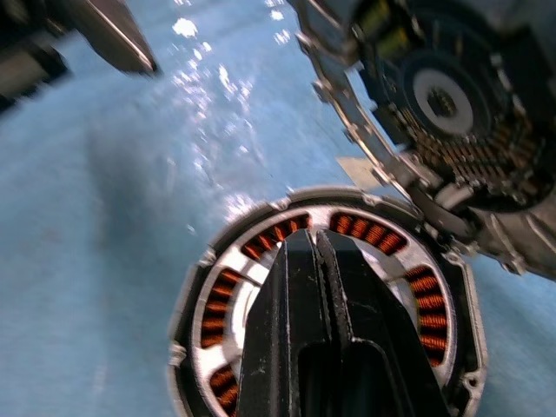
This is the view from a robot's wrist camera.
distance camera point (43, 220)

About 243 mm.

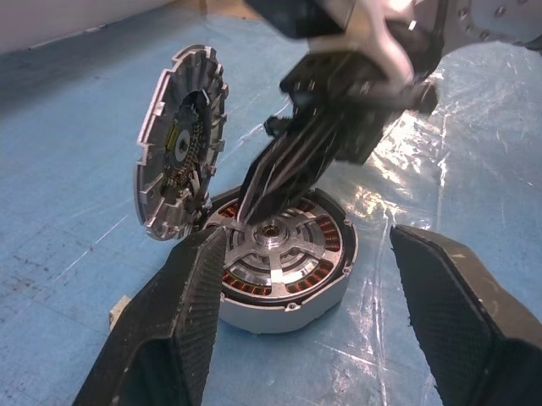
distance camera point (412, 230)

About 92 mm.

